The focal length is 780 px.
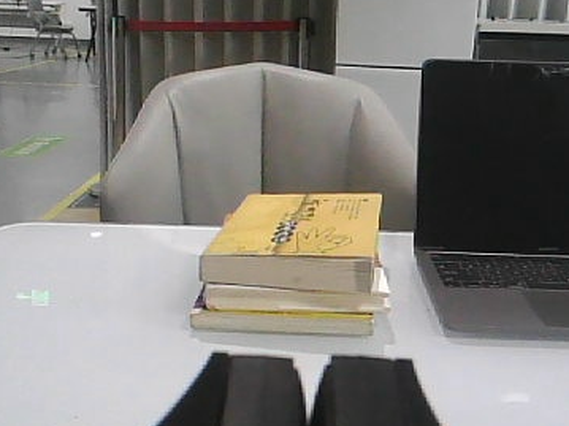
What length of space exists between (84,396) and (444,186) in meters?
0.45

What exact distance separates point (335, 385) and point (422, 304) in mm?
621

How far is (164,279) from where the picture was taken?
759 mm

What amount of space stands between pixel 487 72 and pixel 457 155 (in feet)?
0.30

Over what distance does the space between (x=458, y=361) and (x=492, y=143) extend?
30.5 centimetres

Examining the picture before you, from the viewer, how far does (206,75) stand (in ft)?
3.93

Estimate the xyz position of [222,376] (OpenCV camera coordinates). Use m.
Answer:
(-0.009, 0.023, 0.109)

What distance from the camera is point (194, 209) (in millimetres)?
1166

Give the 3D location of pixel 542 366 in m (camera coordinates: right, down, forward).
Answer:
(0.200, 0.119, 0.595)

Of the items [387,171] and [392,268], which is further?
[387,171]

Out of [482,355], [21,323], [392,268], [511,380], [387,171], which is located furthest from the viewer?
[387,171]

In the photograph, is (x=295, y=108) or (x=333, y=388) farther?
(x=295, y=108)

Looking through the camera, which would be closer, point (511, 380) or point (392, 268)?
point (511, 380)

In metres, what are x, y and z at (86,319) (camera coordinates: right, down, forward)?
(-0.168, 0.090, 0.666)

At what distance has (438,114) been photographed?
0.82 m

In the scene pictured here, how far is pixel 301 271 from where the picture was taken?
0.64 meters

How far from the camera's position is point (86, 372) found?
0.57 metres

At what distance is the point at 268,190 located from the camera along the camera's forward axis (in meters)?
1.22

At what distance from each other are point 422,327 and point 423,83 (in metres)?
0.28

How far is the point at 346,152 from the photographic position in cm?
118.1

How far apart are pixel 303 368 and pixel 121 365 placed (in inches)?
5.39

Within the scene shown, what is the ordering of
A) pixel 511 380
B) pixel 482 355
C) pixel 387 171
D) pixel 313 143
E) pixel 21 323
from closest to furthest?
pixel 511 380 → pixel 482 355 → pixel 21 323 → pixel 387 171 → pixel 313 143

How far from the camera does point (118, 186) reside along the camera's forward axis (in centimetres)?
107.7
